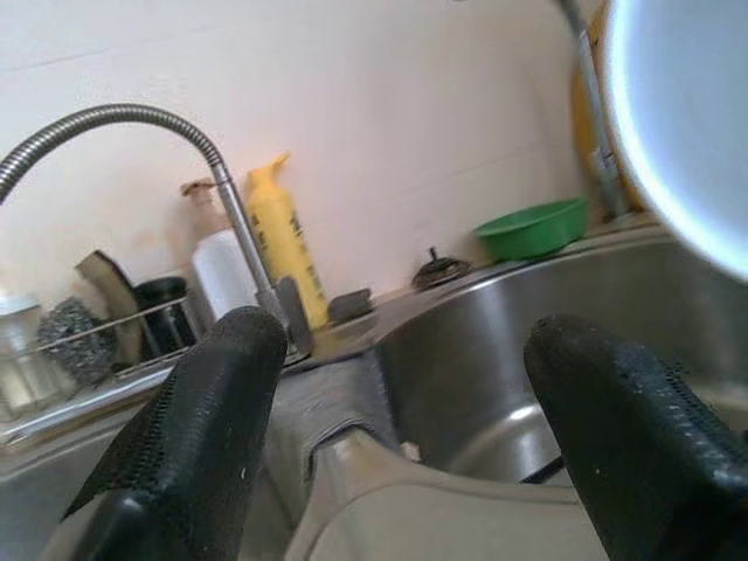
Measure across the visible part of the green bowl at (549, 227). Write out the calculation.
True size ~ 12.1 cm
Edge pixels: (485, 244), (586, 218)
Size in the image = sqrt((586 - 485)**2 + (244 - 218)**2) = 104 px
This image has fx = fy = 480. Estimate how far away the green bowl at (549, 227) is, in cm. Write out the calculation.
Depth = focal length * true size / size in the image = 480 * 12.1 / 104 = 55.8 cm
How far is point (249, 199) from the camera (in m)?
0.53
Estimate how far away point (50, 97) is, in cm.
48.8
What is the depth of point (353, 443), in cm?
27.3
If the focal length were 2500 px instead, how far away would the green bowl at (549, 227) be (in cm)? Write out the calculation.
Depth = focal length * true size / size in the image = 2500 * 12.1 / 104 = 290.9 cm
